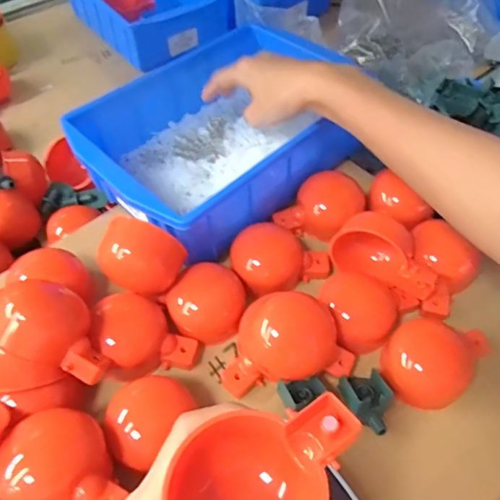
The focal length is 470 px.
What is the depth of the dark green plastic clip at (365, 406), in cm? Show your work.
Opposite edges: (342, 377), (383, 434)
Real span: about 4.9 cm
Apparent span = sqrt((383 - 342)^2 + (434 - 377)^2) = 70 px
Depth = focal length * real span / apparent span = 470 * 4.9 / 70 = 32.9 cm
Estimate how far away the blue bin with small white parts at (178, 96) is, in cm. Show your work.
Opposite edges: (101, 190), (351, 62)
Real span: about 26.4 cm
Apparent span = sqrt((351 - 101)^2 + (190 - 62)^2) = 281 px
Depth = focal length * real span / apparent span = 470 * 26.4 / 281 = 44.2 cm
